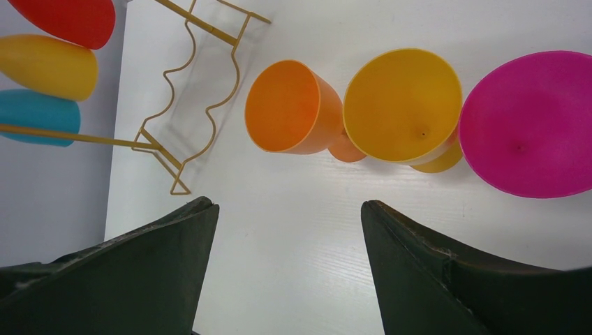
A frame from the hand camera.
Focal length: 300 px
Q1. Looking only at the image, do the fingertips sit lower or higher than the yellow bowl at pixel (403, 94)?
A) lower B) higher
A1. A

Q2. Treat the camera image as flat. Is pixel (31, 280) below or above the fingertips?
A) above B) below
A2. B

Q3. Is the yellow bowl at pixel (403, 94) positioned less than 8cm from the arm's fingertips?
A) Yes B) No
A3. B

